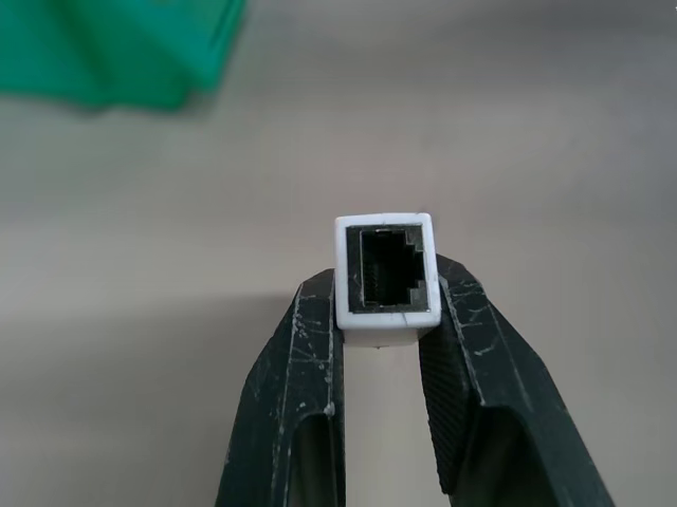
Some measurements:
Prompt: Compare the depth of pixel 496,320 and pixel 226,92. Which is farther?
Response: Pixel 226,92.

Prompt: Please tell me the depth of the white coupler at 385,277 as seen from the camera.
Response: 8.3cm.

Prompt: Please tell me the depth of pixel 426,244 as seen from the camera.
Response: 7.5cm.

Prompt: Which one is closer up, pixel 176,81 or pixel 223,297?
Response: Pixel 223,297.

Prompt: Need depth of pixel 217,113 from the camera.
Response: 17.6cm.

